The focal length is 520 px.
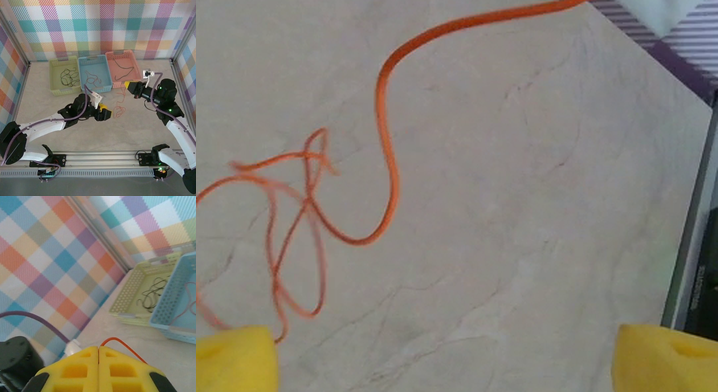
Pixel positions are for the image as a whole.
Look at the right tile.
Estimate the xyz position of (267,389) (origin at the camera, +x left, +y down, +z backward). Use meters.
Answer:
(0.033, 0.034, -0.092)

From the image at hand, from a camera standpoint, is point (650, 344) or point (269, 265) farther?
point (269, 265)

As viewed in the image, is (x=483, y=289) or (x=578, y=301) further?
(x=578, y=301)

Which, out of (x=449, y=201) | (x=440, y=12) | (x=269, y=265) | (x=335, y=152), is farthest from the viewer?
(x=440, y=12)

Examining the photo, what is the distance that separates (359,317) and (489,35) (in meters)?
0.267

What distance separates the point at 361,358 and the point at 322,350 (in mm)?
19

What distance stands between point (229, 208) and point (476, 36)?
0.249 metres

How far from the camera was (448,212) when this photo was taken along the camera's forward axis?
0.324m

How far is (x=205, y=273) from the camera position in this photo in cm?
24.1

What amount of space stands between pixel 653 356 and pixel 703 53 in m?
0.604

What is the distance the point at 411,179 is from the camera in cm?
32.2

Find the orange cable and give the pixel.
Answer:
(380, 109)

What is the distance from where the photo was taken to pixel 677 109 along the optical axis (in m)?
0.518

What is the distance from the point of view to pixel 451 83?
1.245ft

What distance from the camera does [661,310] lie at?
37.3cm

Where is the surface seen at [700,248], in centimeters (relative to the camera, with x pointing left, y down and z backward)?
(-19.5, 4.1, -42.6)

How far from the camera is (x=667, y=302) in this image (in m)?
0.380

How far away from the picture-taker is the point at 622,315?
0.352 m
